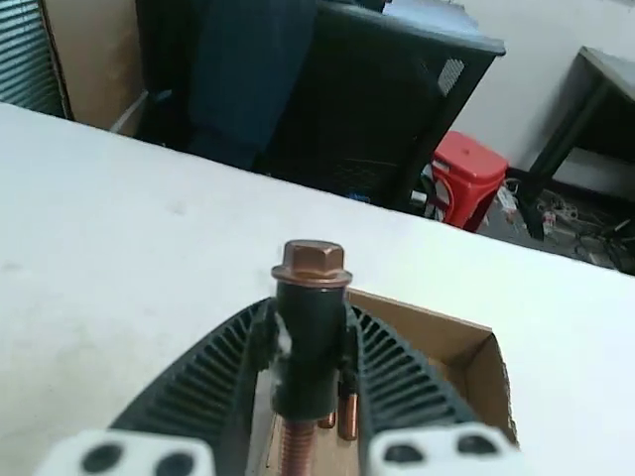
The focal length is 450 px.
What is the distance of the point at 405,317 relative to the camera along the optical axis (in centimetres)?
36.1

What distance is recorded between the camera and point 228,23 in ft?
1.593

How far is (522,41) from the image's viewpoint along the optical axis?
1924mm

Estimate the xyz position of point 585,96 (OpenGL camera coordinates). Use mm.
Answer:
(1123, 615, -1946)

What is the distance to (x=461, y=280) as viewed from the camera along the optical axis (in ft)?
1.573

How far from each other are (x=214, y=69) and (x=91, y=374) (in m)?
0.351

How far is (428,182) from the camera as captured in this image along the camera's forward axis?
82.6cm

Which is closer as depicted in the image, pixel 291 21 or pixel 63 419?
pixel 63 419

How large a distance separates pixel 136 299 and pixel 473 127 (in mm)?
2081

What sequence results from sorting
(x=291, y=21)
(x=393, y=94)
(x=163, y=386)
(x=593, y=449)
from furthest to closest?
(x=393, y=94)
(x=291, y=21)
(x=593, y=449)
(x=163, y=386)

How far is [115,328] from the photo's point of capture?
1.090ft

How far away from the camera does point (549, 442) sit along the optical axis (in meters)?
0.353

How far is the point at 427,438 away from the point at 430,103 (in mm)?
641

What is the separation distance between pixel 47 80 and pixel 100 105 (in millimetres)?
262

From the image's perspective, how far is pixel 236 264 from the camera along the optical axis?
41.2 cm

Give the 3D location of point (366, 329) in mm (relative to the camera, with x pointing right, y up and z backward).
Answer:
(10, -24, -117)

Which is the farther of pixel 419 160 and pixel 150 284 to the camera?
pixel 419 160

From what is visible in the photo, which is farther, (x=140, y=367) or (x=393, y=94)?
(x=393, y=94)

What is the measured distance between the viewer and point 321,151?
0.739 metres

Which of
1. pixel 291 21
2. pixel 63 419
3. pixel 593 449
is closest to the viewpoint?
pixel 63 419

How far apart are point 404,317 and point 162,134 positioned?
22.52 inches

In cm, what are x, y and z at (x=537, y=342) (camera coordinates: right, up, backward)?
(20.4, -10.1, -43.6)

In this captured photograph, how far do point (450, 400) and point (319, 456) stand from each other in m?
0.238
